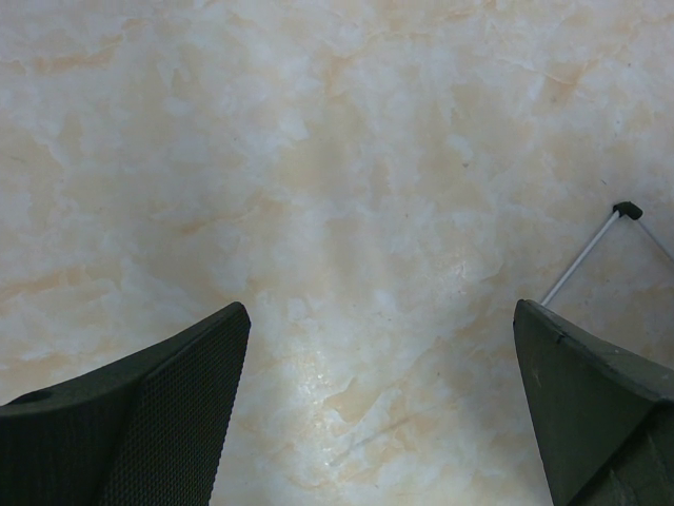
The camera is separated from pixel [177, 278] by 0.32 m.
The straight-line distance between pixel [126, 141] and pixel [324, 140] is 0.13 m.
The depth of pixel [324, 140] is 0.34 m.
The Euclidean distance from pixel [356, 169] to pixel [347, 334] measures 0.12 m.
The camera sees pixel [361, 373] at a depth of 0.34 m.
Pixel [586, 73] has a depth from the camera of 0.37 m.
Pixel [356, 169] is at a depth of 0.34 m.
